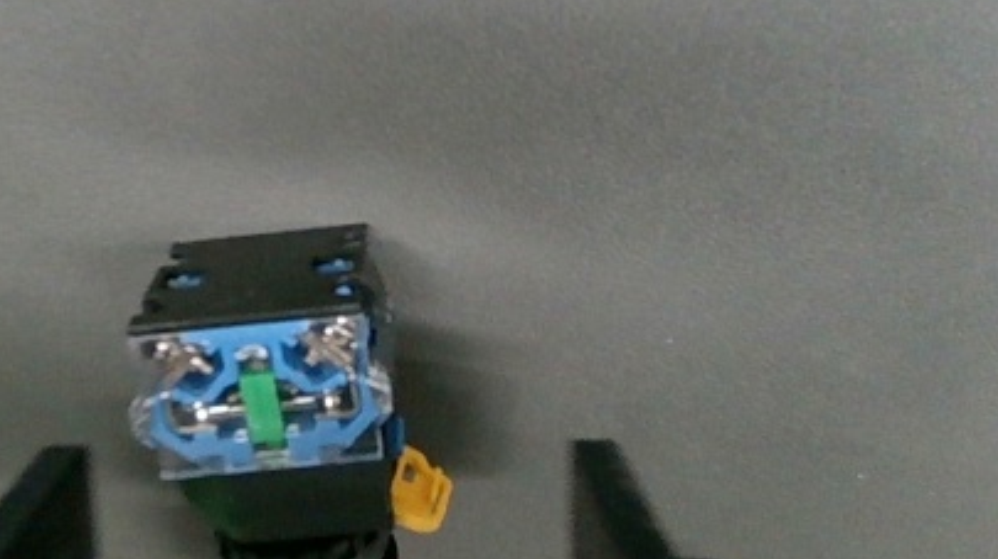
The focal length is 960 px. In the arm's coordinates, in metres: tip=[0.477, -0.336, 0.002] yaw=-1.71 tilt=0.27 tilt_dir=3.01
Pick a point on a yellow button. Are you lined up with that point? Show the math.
Yellow button: pixel (422, 491)
Going straight down, the gripper lands at: (334, 516)
Error right in the image ≈ 0.015 m
Error up in the image ≈ 0.016 m
Image right, in the arm's axes = (cos(yaw), sin(yaw)) = (cos(-1.71), sin(-1.71)) = (-0.139, -0.990)
Image up, in the arm's axes = (-sin(yaw), cos(yaw)) = (0.990, -0.139)
Move = error right · image right + error up · image up = 0.015 · (-0.139, -0.990) + 0.016 · (0.990, -0.139) = (0.014, -0.017) m
Target = tip + move = (0.477, -0.336) + (0.014, -0.017) = (0.491, -0.353) m
Distance to move = √(0.014² + (-0.017)²) = 0.022 m
Lined up (within 0.02 m)? 0.022 ≥ 0.02, so no
